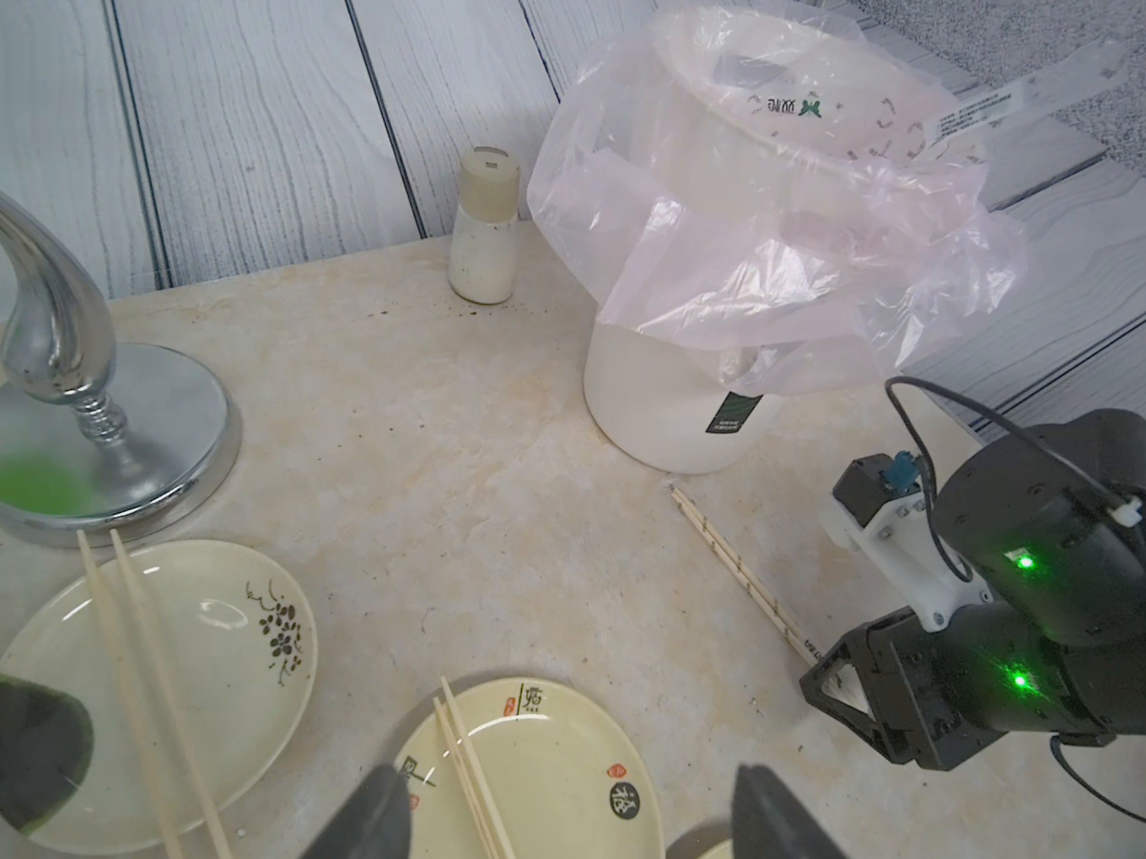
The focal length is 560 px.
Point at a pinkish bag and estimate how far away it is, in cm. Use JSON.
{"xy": [713, 266], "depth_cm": 27.4}
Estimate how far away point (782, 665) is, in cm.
38.3
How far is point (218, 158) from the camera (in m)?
0.438
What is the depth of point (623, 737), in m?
0.322
